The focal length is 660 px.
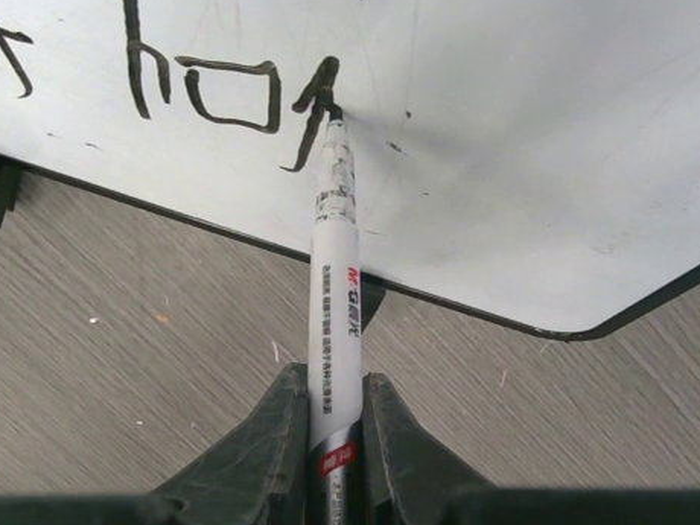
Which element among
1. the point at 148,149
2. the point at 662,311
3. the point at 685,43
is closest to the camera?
the point at 685,43

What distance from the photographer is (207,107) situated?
0.17 metres

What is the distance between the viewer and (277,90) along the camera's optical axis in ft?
0.52

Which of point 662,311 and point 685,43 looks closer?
point 685,43

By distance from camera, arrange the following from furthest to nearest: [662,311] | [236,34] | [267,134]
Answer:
[662,311]
[267,134]
[236,34]

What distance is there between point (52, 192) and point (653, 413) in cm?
26.1

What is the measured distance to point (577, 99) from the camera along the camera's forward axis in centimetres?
13.3

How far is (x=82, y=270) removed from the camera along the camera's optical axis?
0.27 metres

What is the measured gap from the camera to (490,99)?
0.14 m

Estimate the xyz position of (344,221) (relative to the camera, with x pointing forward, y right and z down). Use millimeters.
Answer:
(137, -1, -8)

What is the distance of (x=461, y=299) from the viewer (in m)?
0.23

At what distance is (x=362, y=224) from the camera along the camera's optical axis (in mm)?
203

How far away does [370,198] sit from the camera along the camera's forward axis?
0.619ft

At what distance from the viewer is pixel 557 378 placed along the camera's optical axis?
10.66 inches

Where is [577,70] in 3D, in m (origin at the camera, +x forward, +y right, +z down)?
(0.126, 0.043, -0.036)

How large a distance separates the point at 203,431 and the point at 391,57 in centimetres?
20.1

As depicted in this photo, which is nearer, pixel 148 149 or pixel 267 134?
pixel 267 134

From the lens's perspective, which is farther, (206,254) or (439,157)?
(206,254)

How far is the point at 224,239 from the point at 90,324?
0.07 meters

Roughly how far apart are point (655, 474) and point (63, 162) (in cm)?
26.7

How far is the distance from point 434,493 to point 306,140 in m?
0.11

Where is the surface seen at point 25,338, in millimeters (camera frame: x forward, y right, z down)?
(277, -138, 32)

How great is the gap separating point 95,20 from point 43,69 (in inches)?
1.31
